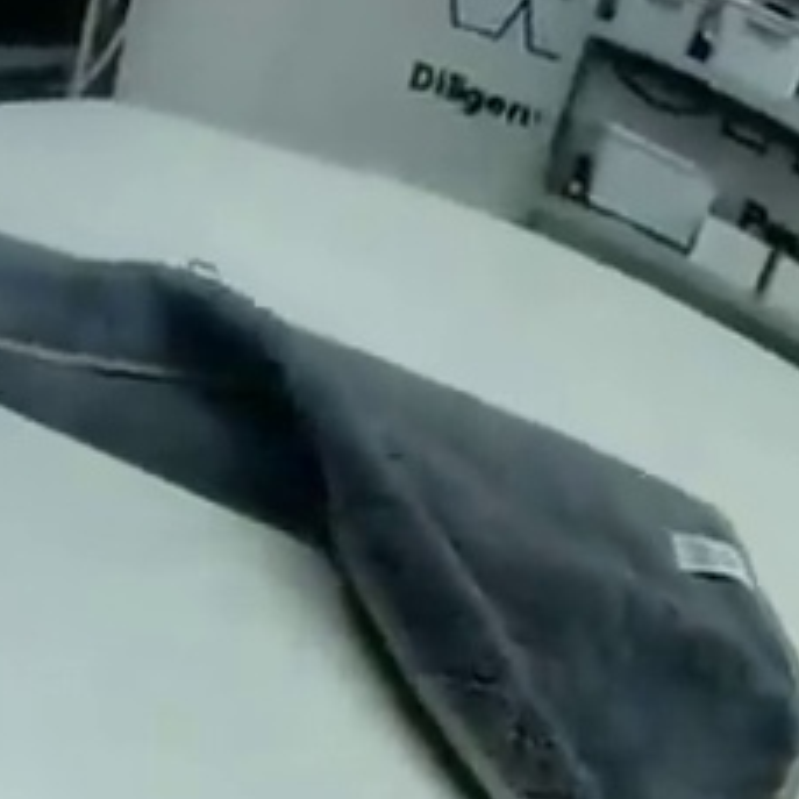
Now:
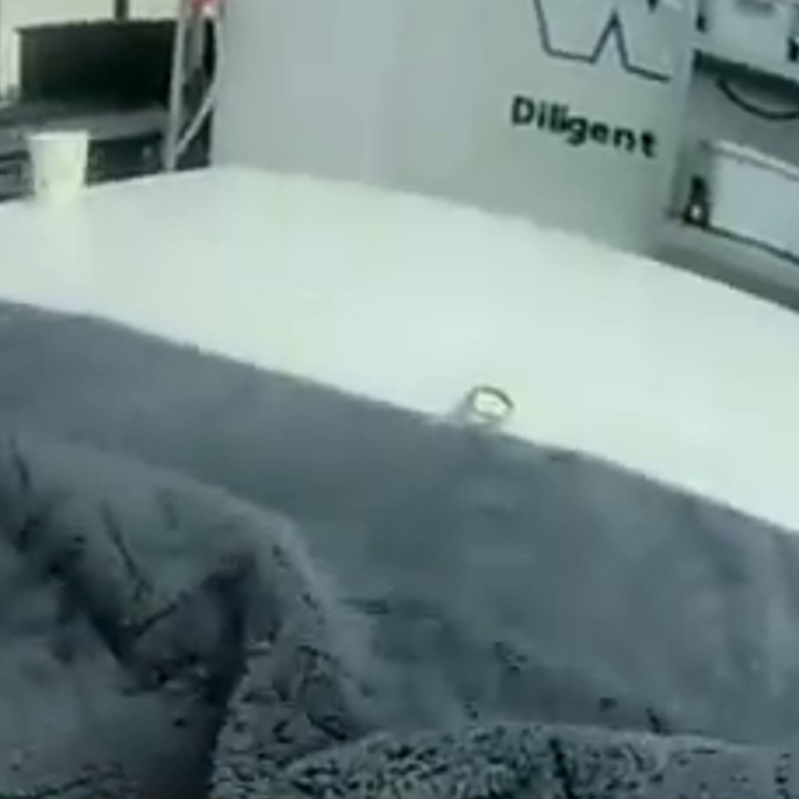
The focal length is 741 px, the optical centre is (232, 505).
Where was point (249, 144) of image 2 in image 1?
[149, 85]
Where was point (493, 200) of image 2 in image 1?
[382, 159]
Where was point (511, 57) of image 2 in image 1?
[418, 25]
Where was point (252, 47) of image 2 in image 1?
out of view
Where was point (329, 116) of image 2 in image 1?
[233, 66]
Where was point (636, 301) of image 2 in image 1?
[423, 231]
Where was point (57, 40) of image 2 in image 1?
out of view
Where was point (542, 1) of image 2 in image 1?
out of view
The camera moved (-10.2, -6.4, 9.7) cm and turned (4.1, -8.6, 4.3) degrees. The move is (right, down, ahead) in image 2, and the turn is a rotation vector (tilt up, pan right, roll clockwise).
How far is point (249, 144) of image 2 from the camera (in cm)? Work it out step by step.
In image 1: (149, 85)
Lens distortion: too large to triangulate
Estimated depth ≈ 265.0 cm
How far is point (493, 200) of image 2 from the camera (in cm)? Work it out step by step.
In image 1: (382, 159)
Lens distortion: too large to triangulate
Estimated depth ≈ 239.9 cm
